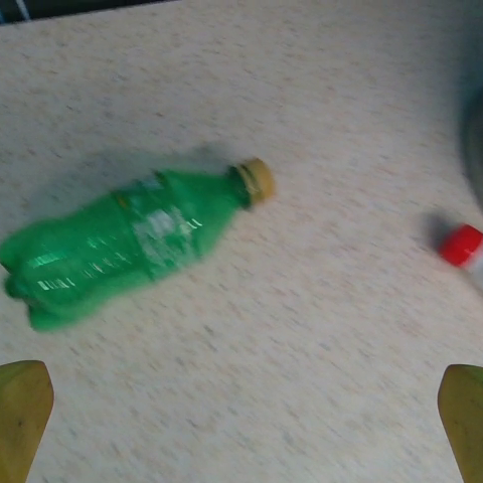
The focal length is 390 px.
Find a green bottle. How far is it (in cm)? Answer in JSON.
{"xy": [124, 247], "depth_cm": 20.6}
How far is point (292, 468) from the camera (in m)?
0.24
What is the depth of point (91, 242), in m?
0.20
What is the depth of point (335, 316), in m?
0.27
